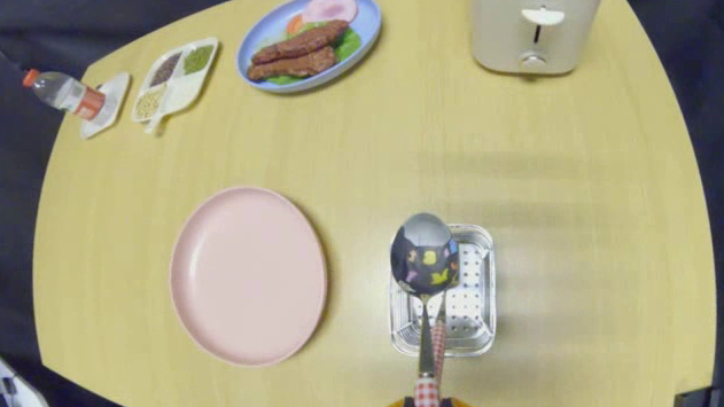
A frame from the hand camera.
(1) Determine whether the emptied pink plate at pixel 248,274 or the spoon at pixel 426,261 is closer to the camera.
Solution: spoon
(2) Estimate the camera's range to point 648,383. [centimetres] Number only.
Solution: 24.6
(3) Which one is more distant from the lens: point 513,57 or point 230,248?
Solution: point 230,248
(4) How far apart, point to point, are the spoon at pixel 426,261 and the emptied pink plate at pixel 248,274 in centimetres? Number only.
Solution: 26.7
